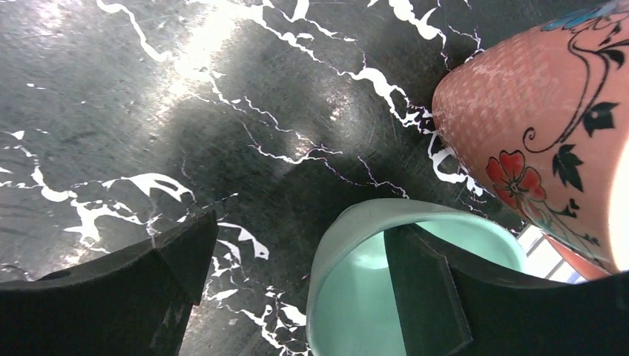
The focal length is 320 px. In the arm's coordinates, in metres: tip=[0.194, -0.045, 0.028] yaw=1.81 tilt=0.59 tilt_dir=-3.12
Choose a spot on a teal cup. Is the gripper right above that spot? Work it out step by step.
Teal cup: at (352, 325)
Where the gripper would land: (293, 203)
Gap right in the image: about 0.025 m
Gap up in the image: about -0.053 m
Image right, in the arm's axes = (cos(yaw), sin(yaw)) = (cos(1.81), sin(1.81)) = (-0.237, 0.972)
Image up, in the arm's axes = (-sin(yaw), cos(yaw)) = (-0.972, -0.237)
Move = gap right * image right + gap up * image up = 0.025 * (-0.237, 0.972) + (-0.053) * (-0.972, -0.237) = (0.046, 0.037) m
Target = tip + move = (0.194, -0.045) + (0.046, 0.037) = (0.240, -0.008) m
Length of the move = sqrt(0.046^2 + 0.037^2) = 0.059 m
Lined up (within 0.02 m)? 0.059 >= 0.02, so no
